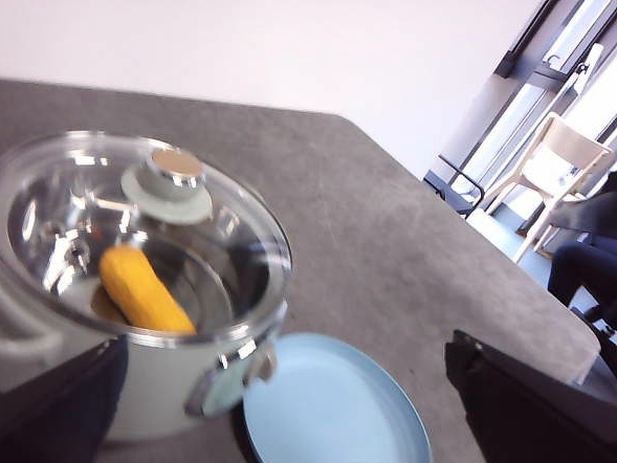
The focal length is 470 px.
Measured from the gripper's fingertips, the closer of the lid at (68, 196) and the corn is the corn.
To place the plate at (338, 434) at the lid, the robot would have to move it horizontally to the left in the image.
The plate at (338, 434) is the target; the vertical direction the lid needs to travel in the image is down.
